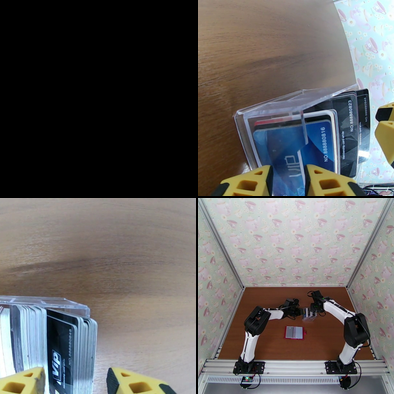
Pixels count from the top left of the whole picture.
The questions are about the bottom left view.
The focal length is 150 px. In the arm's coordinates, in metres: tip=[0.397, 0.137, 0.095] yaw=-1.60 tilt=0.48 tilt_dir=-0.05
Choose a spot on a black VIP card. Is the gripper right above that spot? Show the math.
Black VIP card: at (61, 355)
Spot straight below the gripper: (85, 362)
Error right in the image: about -0.018 m
Error up in the image: about 0.003 m
Image right, in the arm's axes = (cos(yaw), sin(yaw)) = (cos(-1.60), sin(-1.60)) = (-0.029, -1.000)
Image up, in the arm's axes = (-sin(yaw), cos(yaw)) = (1.000, -0.029)
Move = error right * image right + error up * image up = -0.018 * (-0.029, -1.000) + 0.003 * (1.000, -0.029) = (0.004, 0.018) m
Goal = tip + move = (0.397, 0.137) + (0.004, 0.018) = (0.401, 0.155) m
Length of the move = sqrt(0.004^2 + 0.018^2) = 0.018 m
Lined up (within 0.02 m)? 0.018 < 0.02, so yes
